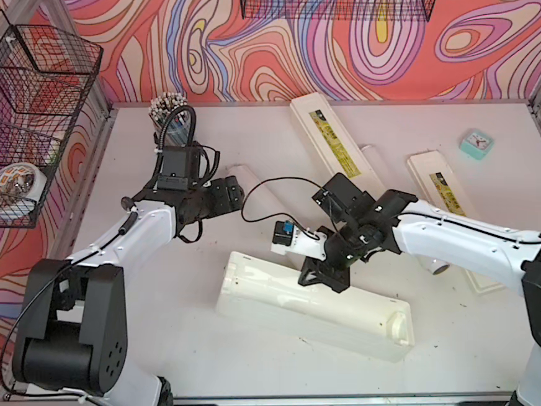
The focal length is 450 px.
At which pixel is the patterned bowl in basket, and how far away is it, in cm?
(26, 180), 74.0 cm
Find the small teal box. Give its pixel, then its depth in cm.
(476, 144), 111.2 cm
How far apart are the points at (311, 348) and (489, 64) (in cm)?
82.5
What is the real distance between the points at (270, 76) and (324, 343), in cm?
66.7
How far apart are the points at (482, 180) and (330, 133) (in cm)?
39.2
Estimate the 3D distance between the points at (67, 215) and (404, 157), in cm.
81.1
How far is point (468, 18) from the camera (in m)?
1.083
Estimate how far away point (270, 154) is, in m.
1.023
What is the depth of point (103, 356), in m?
0.450
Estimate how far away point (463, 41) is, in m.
1.136
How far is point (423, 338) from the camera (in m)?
0.848
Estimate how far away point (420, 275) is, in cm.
93.2
